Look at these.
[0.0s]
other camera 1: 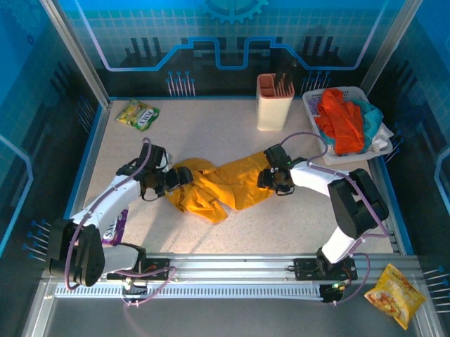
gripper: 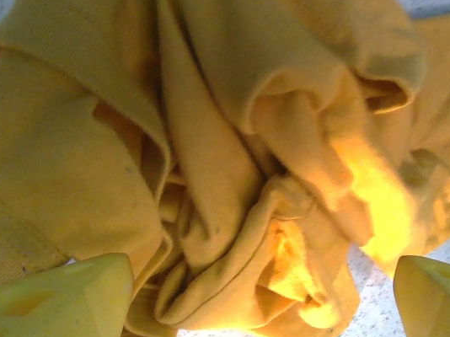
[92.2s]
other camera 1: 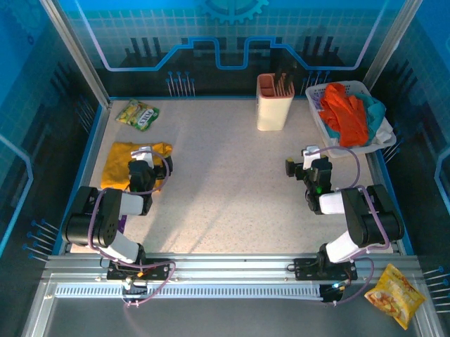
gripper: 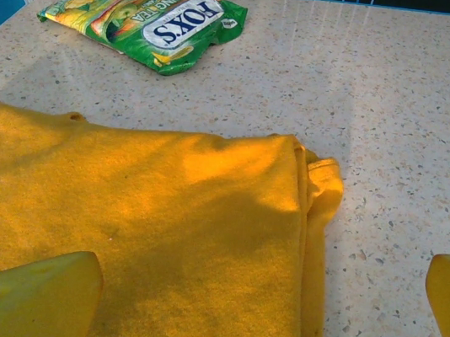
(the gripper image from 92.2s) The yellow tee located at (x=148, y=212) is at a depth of 6.4 inches.
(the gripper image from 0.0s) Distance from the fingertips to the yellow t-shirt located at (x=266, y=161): 2.7 inches.
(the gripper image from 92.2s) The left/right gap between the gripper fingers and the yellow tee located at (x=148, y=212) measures 2.2 inches left.
